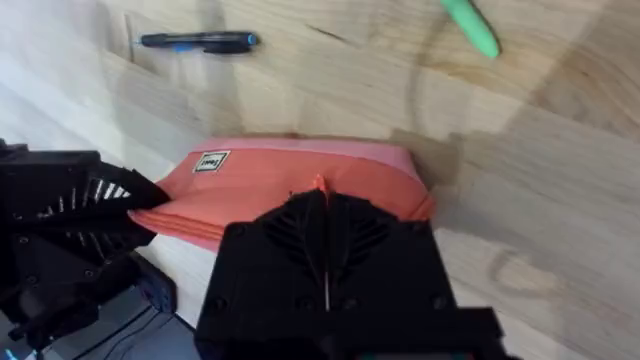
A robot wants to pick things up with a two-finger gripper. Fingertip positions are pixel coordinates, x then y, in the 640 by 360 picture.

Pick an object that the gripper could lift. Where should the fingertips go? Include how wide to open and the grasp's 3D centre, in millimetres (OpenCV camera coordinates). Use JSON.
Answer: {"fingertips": [[192, 18], [200, 61]], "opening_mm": 34, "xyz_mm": [-106, -112, 304]}

